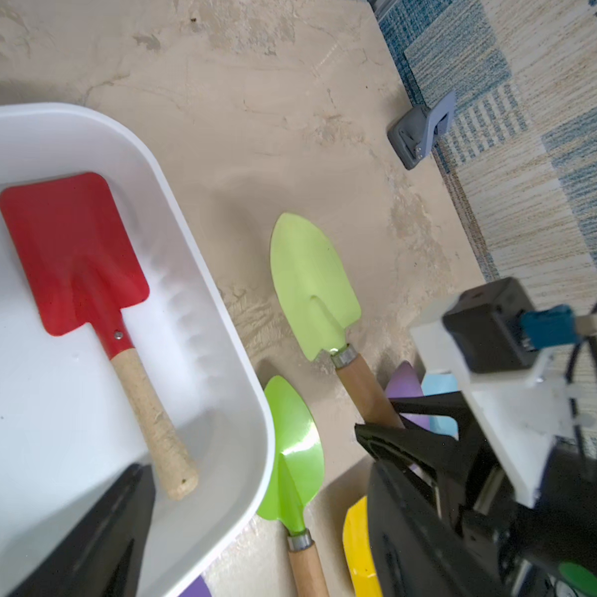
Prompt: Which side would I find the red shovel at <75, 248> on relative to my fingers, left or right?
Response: left

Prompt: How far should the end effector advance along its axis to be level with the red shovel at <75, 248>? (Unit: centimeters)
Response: around 14.4 cm

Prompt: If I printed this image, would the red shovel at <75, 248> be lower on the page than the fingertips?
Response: no

